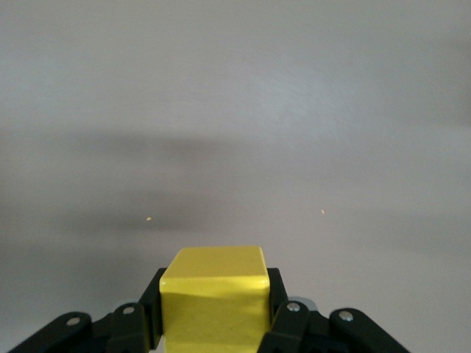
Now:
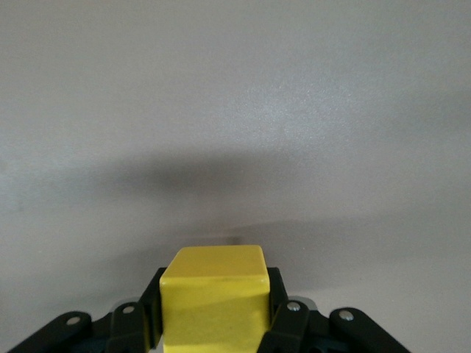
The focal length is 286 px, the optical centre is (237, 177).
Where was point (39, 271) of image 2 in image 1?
[170, 137]
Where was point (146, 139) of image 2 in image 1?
[250, 81]
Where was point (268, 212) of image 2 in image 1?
[301, 138]
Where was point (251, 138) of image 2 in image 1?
[304, 97]
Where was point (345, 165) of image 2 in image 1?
[347, 125]
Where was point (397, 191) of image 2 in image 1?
[368, 145]
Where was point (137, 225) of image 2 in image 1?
[231, 126]
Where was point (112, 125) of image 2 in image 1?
[235, 69]
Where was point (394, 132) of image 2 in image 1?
[376, 115]
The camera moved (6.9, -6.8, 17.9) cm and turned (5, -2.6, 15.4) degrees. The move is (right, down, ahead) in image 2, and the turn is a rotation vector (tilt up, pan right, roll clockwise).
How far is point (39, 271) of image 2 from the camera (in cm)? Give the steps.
In image 1: (170, 137)
Lens distortion: small
Corrected for the turn = (170, 137) rotated by (-5, 2.6, -15.4) degrees = (179, 179)
Disparity in x = 179 - 39 = 140 px
Pixels from centre = 179 - 237 = -58 px
Depth = (focal length * move right - pixels from centre * move ahead) / disparity = (286 * 6.9 - (-58) * 17.9) / 140 = (1973.4 - (-1038.2)) / 140 = 3011.6 / 140 = 21.5 cm
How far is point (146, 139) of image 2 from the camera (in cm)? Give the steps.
In image 1: (250, 81)
Lens distortion: small
Corrected for the turn = (250, 81) rotated by (-5, 2.6, -15.4) degrees = (240, 106)
Disparity in x = 240 - 146 = 94 px
Pixels from centre = 240 - 237 = 3 px
Depth = (focal length * move right - pixels from centre * move ahead) / disparity = (286 * 6.9 - 3 * 17.9) / 94 = (1973.4 - 53.7) / 94 = 1919.7 / 94 = 20.4 cm
